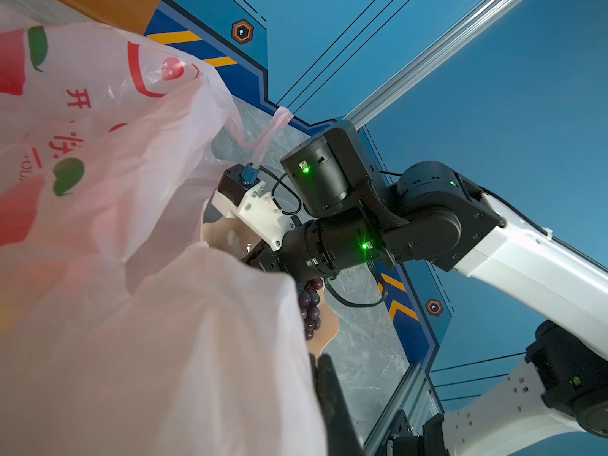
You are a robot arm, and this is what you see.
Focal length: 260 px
(1) Work out which of point (607, 111) and point (65, 72) is closer to the camera.
Solution: Point (65, 72).
(2) What distance separates point (373, 428) from the camera?
Solution: 476 mm.
(3) is point (430, 286) further away than 400 mm from cam
Solution: Yes.
(4) Work out how far point (607, 111) is from point (95, 75).
Solution: 895 mm.
(5) How far is point (577, 332) from me, looking through this camera?
Solution: 216 mm.
(6) Point (62, 86): less than 400 mm from camera?
Solution: Yes.
